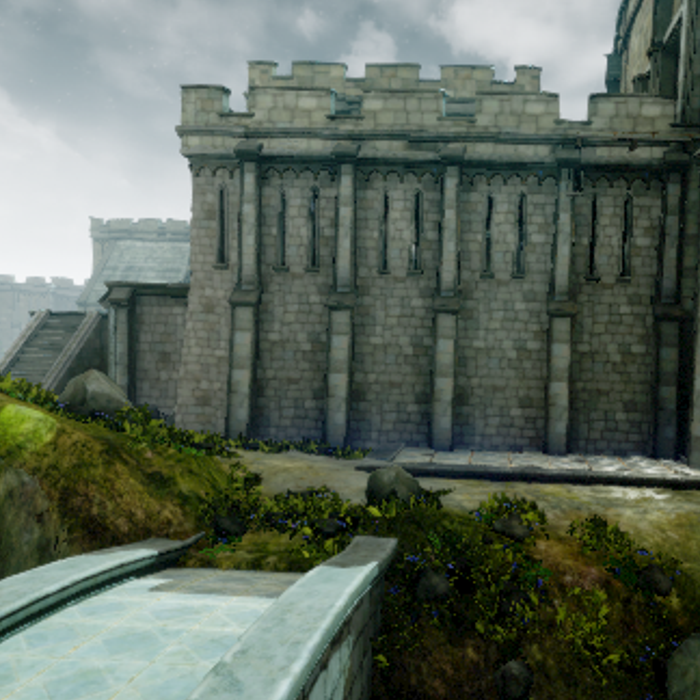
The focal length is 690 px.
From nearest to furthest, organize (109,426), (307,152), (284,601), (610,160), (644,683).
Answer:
(284,601), (644,683), (109,426), (610,160), (307,152)

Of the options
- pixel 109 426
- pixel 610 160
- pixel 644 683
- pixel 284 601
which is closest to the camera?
pixel 284 601

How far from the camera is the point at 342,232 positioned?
71.4 ft

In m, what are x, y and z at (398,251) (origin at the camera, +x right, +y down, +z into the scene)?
(1.62, -3.00, 21.67)

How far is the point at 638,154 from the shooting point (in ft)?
65.3

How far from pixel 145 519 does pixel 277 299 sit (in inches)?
456

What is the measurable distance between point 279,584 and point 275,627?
2984 millimetres

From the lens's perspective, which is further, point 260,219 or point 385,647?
point 260,219

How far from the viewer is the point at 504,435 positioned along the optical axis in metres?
20.7

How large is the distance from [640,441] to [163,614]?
1602cm

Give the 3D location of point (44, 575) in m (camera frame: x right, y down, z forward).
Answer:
(-3.40, 2.60, 8.44)

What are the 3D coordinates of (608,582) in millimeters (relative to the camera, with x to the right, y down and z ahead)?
(4709, 4249, 11793)

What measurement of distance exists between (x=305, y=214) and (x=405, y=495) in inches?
479

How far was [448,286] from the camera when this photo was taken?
21.1m

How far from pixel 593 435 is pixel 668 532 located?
7136 millimetres

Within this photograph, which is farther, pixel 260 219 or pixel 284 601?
pixel 260 219

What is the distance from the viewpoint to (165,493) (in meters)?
12.3

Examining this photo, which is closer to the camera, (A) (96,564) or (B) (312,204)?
(A) (96,564)

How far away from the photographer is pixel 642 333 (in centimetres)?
1999

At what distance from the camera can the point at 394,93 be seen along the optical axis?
2144 cm

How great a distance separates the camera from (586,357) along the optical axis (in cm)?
2030

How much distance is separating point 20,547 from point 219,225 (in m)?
13.6

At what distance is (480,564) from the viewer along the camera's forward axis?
12.1 m
